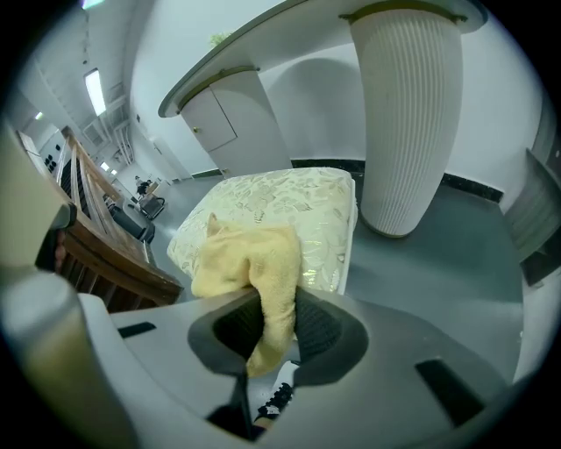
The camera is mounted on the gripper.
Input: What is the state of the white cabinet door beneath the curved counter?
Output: It is shut.
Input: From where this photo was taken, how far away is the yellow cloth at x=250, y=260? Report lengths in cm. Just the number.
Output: 9.7
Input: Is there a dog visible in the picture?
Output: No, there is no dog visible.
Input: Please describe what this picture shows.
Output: A wide-angle view from a gripper shows its dark jaws and a soft fabric item in front of a pale patterned cushioned surface, with a fluted white column and a curved counter beyond.
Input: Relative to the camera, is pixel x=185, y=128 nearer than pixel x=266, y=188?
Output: no
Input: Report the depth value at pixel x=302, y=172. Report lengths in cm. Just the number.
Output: 21.5
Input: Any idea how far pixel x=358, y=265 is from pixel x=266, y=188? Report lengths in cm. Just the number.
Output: 48.8
